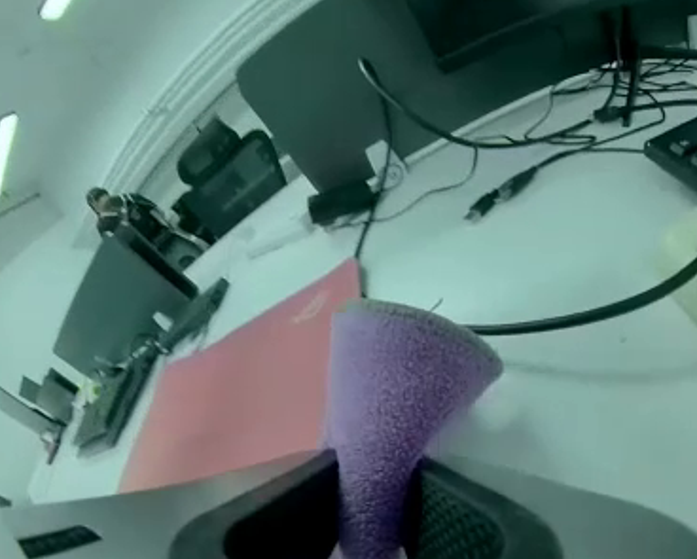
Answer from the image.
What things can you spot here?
Purple cloth, red mat, black cables, keyboard, monitors, office chair, desk, person, ceiling lights

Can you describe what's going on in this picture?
A gripper holds a fuzzy purple cloth over a white office desk with a red mat, black cables and computer equipment, while a person is visible in the background.

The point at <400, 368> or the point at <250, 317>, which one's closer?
point at <400, 368>

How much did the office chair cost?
I can't tell the chair's price from a photo.

